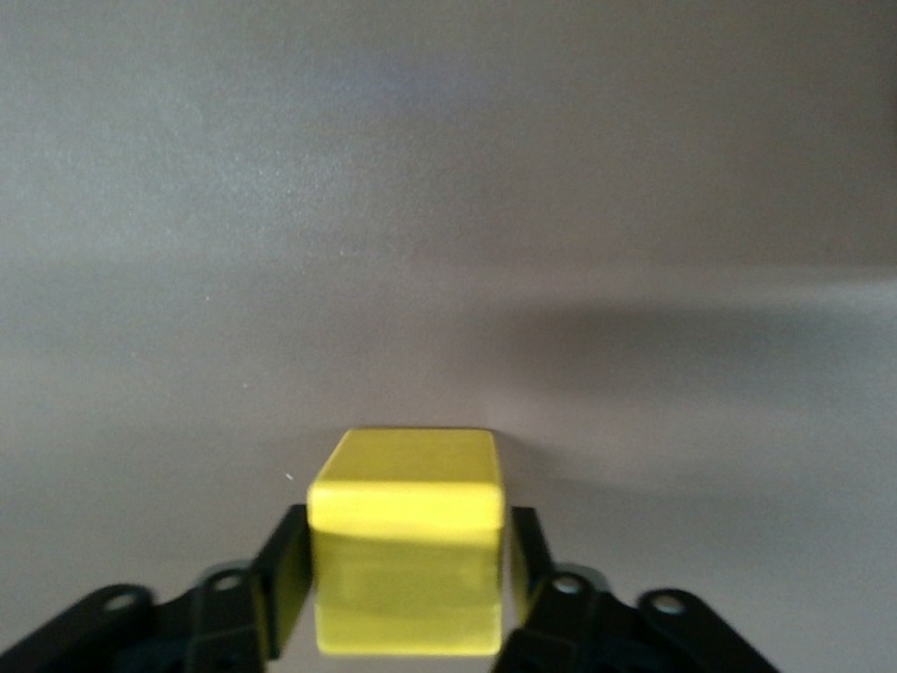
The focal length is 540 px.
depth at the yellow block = 134 mm
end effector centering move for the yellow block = 1 mm to the left and 22 mm up
